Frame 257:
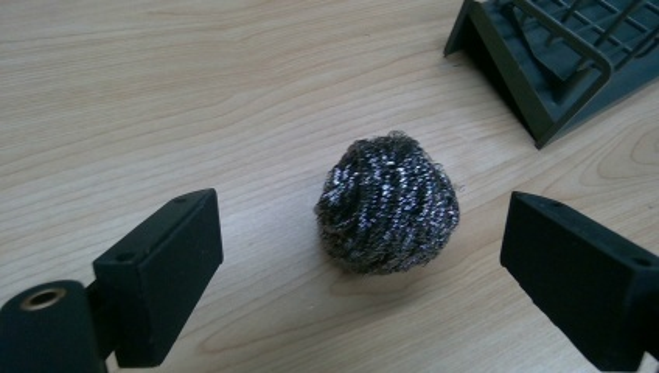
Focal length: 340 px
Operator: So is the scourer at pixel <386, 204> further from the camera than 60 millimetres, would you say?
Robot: Yes.
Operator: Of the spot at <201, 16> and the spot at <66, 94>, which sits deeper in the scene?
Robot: The spot at <201, 16>.
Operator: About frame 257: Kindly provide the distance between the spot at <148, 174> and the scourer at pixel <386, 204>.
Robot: 128 millimetres.
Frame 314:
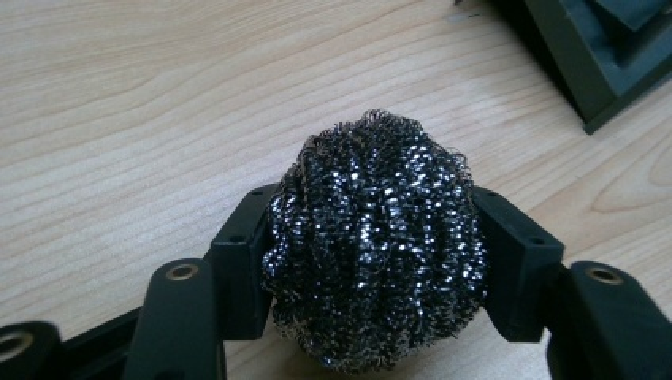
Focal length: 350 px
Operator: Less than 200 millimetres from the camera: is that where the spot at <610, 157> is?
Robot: Yes.
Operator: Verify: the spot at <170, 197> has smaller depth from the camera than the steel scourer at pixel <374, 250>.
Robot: No.
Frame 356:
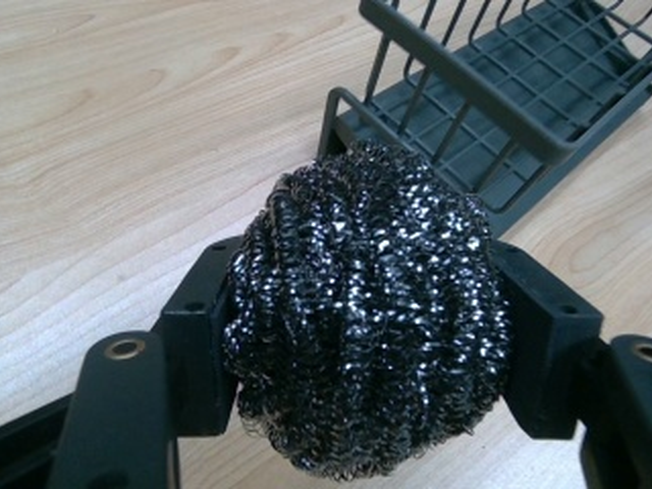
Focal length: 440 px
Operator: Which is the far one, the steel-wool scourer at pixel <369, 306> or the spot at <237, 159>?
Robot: The spot at <237, 159>.
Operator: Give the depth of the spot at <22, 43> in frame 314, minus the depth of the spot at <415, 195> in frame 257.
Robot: 26 millimetres.
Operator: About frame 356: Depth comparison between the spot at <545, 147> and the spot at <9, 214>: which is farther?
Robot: The spot at <9, 214>.
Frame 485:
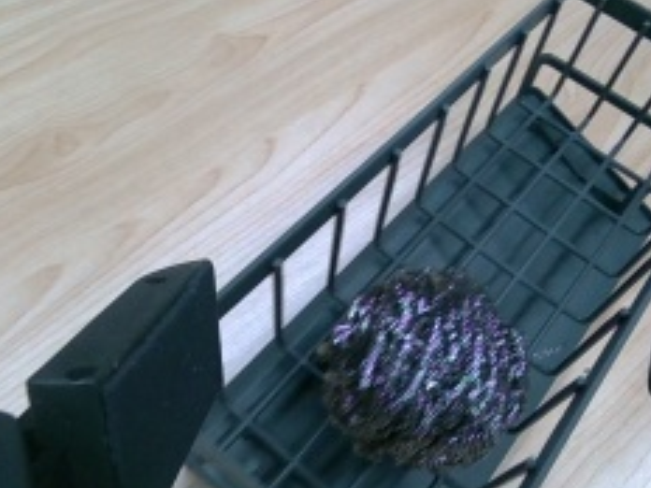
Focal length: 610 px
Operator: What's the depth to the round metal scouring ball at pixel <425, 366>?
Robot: 164 millimetres.
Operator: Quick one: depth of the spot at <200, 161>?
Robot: 309 millimetres.
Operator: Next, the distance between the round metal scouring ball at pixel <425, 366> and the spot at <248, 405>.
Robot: 90 millimetres.
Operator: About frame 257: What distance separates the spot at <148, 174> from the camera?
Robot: 177 millimetres.
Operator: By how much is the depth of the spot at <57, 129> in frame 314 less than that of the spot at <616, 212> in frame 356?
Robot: 129 millimetres.
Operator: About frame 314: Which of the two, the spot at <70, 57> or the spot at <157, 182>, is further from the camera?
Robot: The spot at <70, 57>.
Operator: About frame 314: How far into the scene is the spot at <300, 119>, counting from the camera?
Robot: 145 millimetres.
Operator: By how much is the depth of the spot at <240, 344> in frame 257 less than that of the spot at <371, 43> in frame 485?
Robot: 220 millimetres.
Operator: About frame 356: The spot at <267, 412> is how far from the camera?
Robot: 79 millimetres.
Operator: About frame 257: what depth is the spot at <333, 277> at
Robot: 159 millimetres.
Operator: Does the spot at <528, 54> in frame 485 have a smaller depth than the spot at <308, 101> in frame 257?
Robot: No.
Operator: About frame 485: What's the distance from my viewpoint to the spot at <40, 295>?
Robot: 265 millimetres.
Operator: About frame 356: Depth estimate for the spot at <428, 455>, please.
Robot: 184 millimetres.
